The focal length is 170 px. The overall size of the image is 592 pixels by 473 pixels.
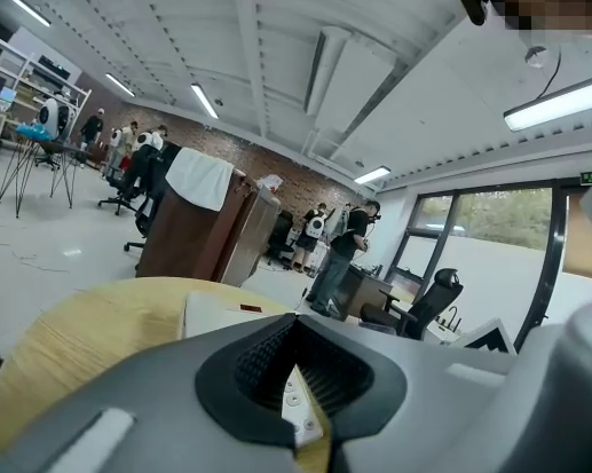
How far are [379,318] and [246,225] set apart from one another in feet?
4.085

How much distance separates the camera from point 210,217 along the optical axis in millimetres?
754

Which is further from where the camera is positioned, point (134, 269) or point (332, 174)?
point (332, 174)

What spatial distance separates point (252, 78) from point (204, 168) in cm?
244.6

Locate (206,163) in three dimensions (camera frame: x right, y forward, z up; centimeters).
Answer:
(-41.6, 71.4, 34.2)

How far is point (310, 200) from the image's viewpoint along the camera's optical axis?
14.233ft

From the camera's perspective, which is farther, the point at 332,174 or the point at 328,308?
the point at 332,174

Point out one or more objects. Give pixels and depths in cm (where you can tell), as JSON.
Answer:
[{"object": "round wooden table", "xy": [62, 341]}, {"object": "white phone", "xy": [218, 315], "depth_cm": 20.9}]

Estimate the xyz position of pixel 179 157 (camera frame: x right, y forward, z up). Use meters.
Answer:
(-0.598, 0.736, 0.405)

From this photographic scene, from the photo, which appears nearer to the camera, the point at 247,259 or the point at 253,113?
the point at 247,259

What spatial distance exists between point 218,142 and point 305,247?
3446 mm

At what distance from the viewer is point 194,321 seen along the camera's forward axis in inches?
7.12

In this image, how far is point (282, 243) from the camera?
12.196ft

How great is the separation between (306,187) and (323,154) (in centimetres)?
92.8

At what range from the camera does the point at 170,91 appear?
2.950 meters

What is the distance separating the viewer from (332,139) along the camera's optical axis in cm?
310.7

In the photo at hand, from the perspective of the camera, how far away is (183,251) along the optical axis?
0.771 m

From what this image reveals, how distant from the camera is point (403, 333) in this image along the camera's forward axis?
1.140m
